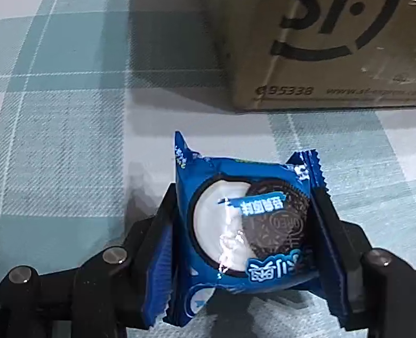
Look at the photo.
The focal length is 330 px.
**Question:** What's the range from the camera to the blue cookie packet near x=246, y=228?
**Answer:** 9.8 cm

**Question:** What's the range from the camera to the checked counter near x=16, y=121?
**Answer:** 15.7 cm

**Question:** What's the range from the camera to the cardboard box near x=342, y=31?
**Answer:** 12.5 cm

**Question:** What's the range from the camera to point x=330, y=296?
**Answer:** 8.3 cm

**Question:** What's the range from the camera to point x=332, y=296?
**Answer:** 8.2 cm

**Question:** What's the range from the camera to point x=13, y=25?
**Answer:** 19.2 cm

